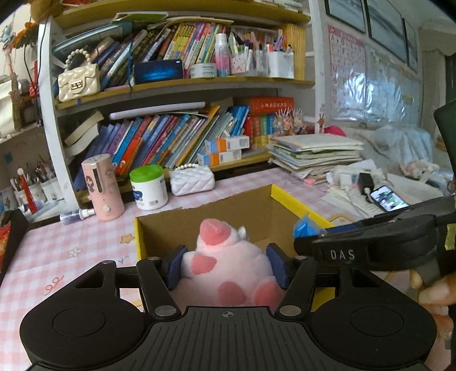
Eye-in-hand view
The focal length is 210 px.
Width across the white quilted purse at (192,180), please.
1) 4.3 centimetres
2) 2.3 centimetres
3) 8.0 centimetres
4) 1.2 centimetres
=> 3
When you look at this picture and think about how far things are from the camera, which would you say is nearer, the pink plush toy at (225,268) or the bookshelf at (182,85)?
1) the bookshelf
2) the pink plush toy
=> 2
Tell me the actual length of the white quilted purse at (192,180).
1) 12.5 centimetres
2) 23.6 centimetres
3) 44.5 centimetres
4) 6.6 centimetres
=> 1
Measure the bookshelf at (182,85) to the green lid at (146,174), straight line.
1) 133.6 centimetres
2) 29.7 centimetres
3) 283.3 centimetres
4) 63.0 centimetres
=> 2
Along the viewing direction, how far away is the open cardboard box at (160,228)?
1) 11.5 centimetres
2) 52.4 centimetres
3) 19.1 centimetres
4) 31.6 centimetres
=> 4
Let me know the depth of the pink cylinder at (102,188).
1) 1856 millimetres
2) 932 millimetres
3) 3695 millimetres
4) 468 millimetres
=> 4
